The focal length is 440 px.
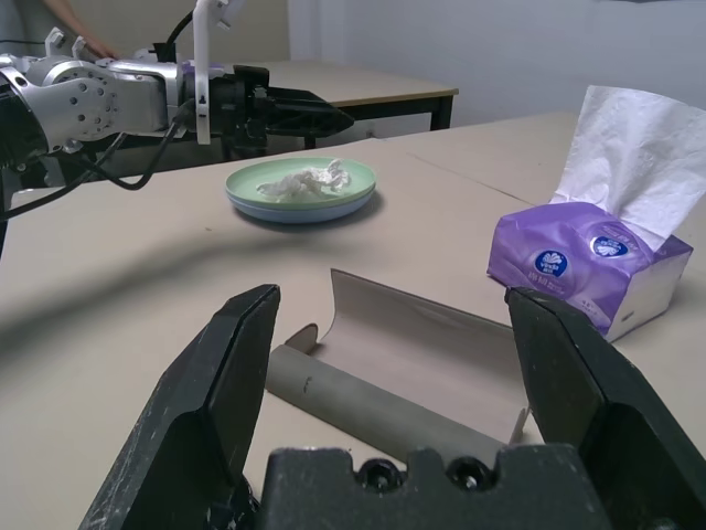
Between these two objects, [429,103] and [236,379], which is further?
[429,103]

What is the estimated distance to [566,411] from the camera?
0.296ft

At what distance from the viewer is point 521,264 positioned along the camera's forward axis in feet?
1.203

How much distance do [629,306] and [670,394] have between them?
0.213 feet

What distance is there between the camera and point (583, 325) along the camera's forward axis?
0.098 m

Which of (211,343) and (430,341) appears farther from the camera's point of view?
(430,341)

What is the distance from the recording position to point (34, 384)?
0.275m

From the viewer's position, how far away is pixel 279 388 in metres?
0.269

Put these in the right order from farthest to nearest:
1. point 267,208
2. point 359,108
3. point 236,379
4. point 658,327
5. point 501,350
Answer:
point 359,108 > point 267,208 > point 658,327 > point 501,350 > point 236,379

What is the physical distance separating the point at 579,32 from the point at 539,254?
1.379 meters

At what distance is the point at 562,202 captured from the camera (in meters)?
0.374

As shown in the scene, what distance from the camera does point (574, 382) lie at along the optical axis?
0.088 m

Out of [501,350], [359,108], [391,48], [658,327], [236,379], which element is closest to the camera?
[236,379]

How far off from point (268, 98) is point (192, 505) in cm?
32.8

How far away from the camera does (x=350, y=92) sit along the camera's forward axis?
1346 millimetres

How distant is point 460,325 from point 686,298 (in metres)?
0.249

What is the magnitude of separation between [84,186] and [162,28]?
2.027 meters

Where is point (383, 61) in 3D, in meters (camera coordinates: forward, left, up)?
(2.161, -0.173, 1.014)

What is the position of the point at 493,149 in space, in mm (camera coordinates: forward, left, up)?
(809, -269, 215)

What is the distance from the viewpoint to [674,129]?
313 millimetres

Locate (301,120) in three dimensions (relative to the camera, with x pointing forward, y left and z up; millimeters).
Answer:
(363, 39, 120)

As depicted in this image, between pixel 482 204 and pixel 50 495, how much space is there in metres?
0.513

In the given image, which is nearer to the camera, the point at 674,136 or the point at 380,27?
the point at 674,136
